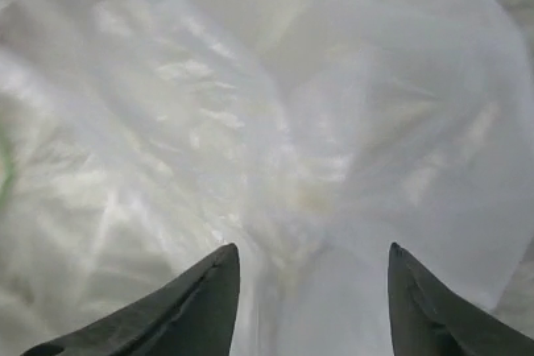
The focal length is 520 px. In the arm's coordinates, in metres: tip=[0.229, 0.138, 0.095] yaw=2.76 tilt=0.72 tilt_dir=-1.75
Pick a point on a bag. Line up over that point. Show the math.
Bag: at (306, 317)
Spot straight below the gripper: (353, 202)
Offset right in the image: about -0.023 m
Offset up in the image: about -0.058 m
Image right, in the arm's axes = (cos(yaw), sin(yaw)) = (cos(2.76), sin(2.76)) = (-0.928, 0.372)
Image up, in the arm's axes = (-sin(yaw), cos(yaw)) = (-0.372, -0.928)
Move = offset right * image right + offset up * image up = -0.023 * (-0.928, 0.372) + (-0.058) * (-0.372, -0.928) = (0.043, 0.045) m
Target = tip + move = (0.229, 0.138) + (0.043, 0.045) = (0.272, 0.183) m
Length of the move = sqrt(0.043^2 + 0.045^2) = 0.062 m
Already lined up (within 0.02 m)? 0.062 >= 0.02, so no
